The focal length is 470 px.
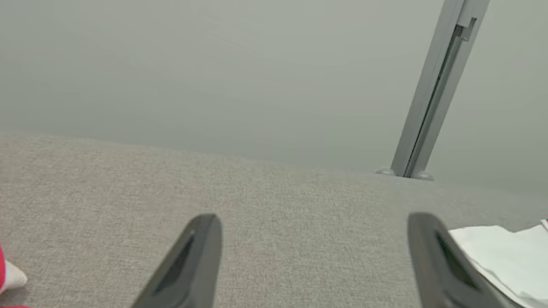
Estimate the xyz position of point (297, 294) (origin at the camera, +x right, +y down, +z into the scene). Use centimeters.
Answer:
(1.4, 8.1, 27.3)

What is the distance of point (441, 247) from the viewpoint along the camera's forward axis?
89 millimetres

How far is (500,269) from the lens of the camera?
316mm

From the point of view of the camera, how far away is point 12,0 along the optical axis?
620mm

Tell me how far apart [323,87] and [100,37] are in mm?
308

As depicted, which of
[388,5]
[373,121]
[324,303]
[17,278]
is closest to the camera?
[17,278]

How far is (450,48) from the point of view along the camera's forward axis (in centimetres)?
69.0

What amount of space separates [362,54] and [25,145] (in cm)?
44.7

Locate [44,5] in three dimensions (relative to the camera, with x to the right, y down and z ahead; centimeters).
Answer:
(-28.8, -18.7, 62.4)

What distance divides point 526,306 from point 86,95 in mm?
603

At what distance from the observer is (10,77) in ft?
2.181

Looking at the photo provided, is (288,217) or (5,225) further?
(288,217)

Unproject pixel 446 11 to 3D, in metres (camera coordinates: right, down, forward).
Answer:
(0.245, -0.203, 0.653)

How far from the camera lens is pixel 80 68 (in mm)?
663

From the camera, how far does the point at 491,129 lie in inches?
29.66

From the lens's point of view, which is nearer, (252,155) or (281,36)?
(281,36)

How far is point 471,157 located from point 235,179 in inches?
20.87

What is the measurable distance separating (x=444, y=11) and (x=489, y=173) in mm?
306

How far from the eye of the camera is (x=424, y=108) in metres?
0.723

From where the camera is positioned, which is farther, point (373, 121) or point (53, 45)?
point (373, 121)

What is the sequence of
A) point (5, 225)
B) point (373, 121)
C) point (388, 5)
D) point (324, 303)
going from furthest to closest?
point (373, 121)
point (388, 5)
point (5, 225)
point (324, 303)

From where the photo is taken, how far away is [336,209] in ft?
1.214

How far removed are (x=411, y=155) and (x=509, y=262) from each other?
0.452 metres
